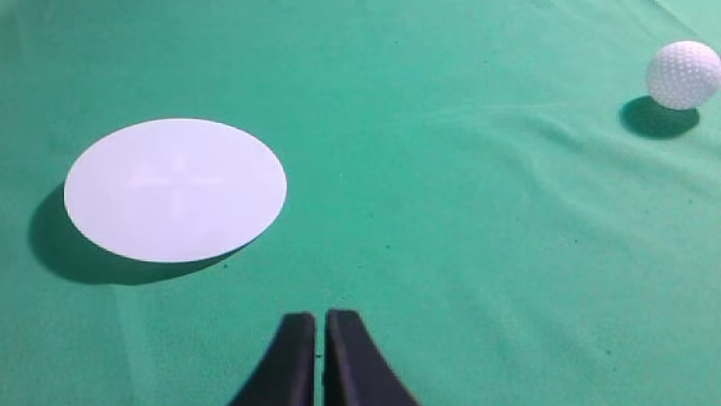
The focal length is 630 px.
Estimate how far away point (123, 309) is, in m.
0.29
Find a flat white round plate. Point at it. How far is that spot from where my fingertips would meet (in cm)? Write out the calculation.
Where the fingertips would meet: pixel (323, 359), depth ~ 12.0 cm
Flat white round plate: pixel (177, 191), depth ~ 34.5 cm
Forward = object depth - fingertip depth = 34.5 - 12.0 = 22.5 cm
Right of the fingertips ~ -7.6 cm
Down from the fingertips ~ -3.3 cm
Straight-line distance = sqrt(forward**2 + right**2 + down**2) = sqrt(22.5**2 + (-7.6)**2 + (-3.3)**2) = 24.0 cm
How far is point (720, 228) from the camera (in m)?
0.31
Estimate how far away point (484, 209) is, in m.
0.33
